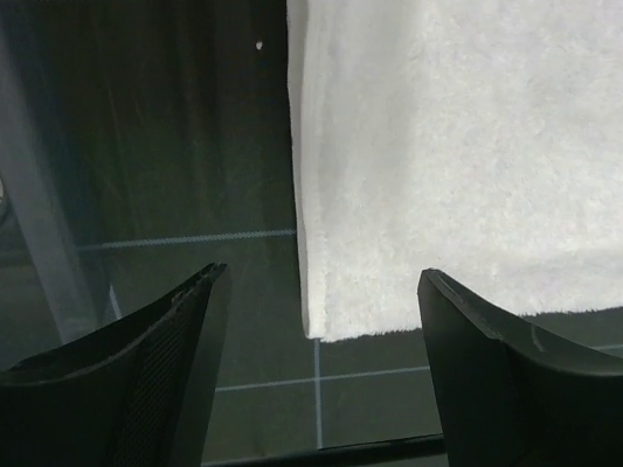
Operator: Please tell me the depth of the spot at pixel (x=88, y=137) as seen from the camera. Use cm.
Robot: 19.7 centimeters from the camera.
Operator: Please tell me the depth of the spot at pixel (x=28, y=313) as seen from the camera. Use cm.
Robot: 24.3 centimeters from the camera.
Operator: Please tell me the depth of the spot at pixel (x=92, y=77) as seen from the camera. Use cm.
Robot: 18.5 centimeters from the camera.
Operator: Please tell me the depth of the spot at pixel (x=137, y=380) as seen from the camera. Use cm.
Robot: 8.1 centimeters from the camera.
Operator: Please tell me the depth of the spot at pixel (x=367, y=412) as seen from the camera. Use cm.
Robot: 30.9 centimeters from the camera.
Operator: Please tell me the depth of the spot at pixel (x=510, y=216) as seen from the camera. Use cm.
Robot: 20.0 centimeters from the camera.
